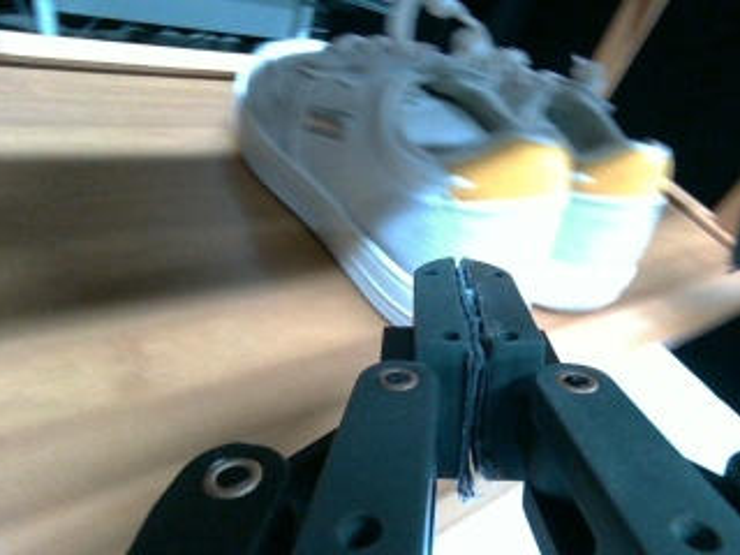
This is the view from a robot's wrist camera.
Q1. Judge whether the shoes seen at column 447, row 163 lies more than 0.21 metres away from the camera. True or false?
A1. false

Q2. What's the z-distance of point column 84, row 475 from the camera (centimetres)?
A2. 11.3 centimetres, roughly.

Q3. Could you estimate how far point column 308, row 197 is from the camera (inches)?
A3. 7.1 inches from the camera.

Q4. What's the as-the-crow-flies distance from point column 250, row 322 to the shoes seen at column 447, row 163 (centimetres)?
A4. They're about 7.4 centimetres apart.

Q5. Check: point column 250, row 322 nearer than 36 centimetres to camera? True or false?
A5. true

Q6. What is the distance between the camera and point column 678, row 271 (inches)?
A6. 9.8 inches from the camera.

